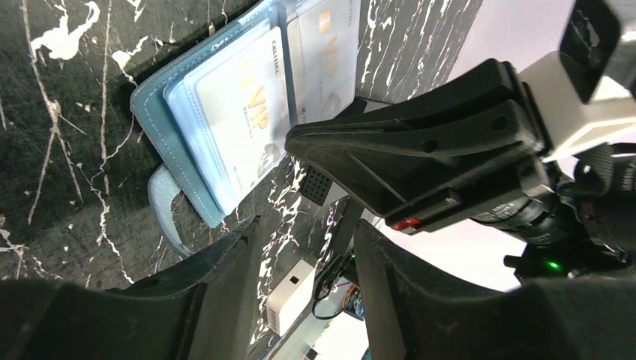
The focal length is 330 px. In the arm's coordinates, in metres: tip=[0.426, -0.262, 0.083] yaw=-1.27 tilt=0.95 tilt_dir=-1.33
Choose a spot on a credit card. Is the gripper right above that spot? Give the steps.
Credit card: at (241, 91)
Spot straight below the gripper: (223, 168)
Offset right in the picture ≈ 0.022 m
Offset up in the picture ≈ 0.035 m
Picture right, in the arm's axes = (cos(yaw), sin(yaw)) = (cos(-1.27), sin(-1.27)) = (0.296, -0.955)
Picture up, in the arm's axes = (-sin(yaw), cos(yaw)) = (0.955, 0.296)
Move = offset right × picture right + offset up × picture up = 0.022 × (0.296, -0.955) + 0.035 × (0.955, 0.296) = (0.040, -0.011) m
Target = tip + move = (0.426, -0.262) + (0.040, -0.011) = (0.466, -0.273) m
Distance to move = √(0.040² + (-0.011)²) = 0.041 m
Lined up (within 0.02 m)? 0.041 ≥ 0.02, so no
